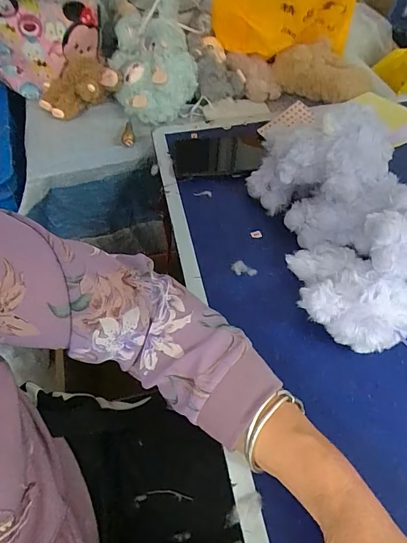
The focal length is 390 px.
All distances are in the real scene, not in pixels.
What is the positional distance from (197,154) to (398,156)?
0.426 m

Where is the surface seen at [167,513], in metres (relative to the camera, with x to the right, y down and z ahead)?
(-0.040, 0.268, 0.435)

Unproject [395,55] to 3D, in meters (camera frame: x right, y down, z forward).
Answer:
(0.491, -0.553, 1.003)

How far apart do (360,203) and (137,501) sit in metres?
0.414

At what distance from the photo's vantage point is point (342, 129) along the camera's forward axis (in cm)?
41.5

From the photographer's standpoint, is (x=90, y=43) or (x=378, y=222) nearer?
(x=378, y=222)

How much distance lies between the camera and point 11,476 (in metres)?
0.271

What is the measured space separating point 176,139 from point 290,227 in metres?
0.222

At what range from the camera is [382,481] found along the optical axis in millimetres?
328

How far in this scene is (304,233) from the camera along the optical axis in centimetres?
47.0

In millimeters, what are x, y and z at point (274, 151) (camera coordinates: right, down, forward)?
(89, -151, 494)

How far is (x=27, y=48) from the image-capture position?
0.613 metres

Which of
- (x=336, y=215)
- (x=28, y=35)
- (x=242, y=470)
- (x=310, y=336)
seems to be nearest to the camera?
(x=242, y=470)

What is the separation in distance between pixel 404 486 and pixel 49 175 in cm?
56.8

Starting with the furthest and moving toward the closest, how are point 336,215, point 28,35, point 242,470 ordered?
point 28,35, point 336,215, point 242,470

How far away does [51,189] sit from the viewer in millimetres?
607

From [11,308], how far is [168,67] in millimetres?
487

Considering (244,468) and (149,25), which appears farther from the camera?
(149,25)

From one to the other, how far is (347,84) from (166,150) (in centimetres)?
31.5

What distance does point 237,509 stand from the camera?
32.0cm

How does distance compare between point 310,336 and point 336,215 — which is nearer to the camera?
point 310,336

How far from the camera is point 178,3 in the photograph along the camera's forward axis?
665mm

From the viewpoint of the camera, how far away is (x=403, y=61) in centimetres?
100.5
